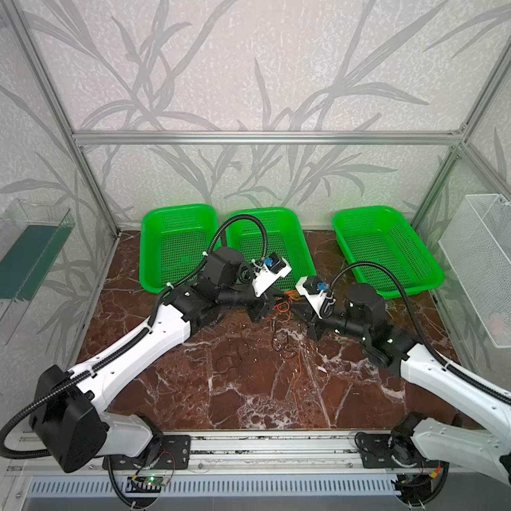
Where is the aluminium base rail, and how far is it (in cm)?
(213, 453), 76.7 cm
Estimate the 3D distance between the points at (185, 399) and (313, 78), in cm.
93.6
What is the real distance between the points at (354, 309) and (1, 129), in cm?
87.5
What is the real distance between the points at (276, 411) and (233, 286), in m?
0.41
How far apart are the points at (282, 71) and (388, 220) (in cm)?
65.6
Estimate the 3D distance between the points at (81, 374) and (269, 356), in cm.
57.3
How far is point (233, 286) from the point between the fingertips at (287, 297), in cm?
16.1
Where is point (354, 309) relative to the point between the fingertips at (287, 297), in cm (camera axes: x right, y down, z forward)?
11.4, 0.8, -12.3
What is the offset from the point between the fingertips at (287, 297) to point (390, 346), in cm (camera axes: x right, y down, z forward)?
17.0, 7.1, -15.0
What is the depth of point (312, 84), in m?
0.87
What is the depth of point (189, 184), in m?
1.12
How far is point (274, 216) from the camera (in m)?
1.18
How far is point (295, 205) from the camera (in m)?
1.20
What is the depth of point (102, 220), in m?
1.19
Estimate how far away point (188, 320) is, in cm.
52.6
